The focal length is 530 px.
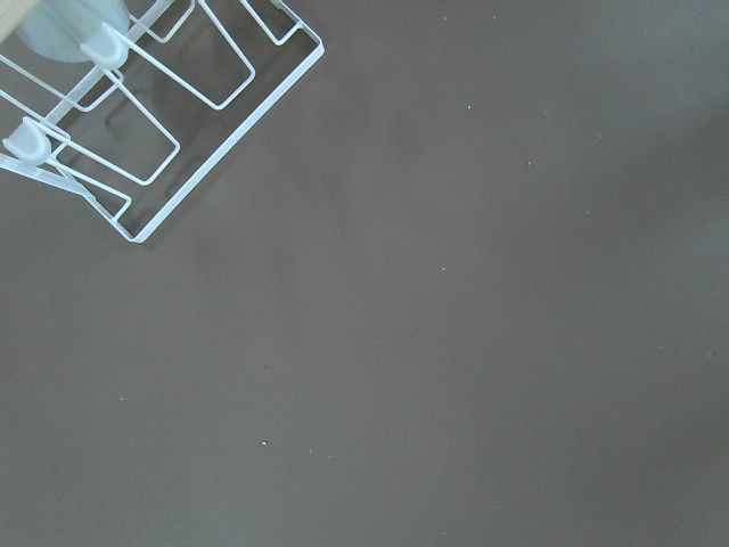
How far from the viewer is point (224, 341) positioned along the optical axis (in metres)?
0.430

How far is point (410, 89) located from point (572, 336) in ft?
0.770

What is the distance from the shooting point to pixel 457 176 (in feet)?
1.390

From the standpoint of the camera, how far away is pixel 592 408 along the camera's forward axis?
0.407 meters

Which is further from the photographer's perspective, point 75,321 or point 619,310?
point 75,321

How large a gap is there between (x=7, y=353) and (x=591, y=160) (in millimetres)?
503

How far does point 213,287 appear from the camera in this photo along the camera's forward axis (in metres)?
0.433

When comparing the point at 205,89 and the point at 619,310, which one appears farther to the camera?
the point at 205,89

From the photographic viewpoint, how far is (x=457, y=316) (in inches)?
16.46

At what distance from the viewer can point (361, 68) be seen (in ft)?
1.422

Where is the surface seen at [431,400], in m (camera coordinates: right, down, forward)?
(0.052, 0.097, 0.416)

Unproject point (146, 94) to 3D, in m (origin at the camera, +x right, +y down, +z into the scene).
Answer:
(-0.184, -0.153, 0.444)

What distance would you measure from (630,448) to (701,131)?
25.2 cm

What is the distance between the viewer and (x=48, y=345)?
43.9 cm

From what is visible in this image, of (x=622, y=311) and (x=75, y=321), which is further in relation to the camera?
(x=75, y=321)

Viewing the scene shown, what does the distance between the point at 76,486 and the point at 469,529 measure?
1.044ft

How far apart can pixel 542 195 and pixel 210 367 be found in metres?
0.299

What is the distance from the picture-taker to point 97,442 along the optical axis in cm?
43.2

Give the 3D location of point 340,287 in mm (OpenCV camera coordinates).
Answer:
(-20, 9, 426)

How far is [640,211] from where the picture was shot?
1.354ft

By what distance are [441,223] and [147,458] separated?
304 millimetres
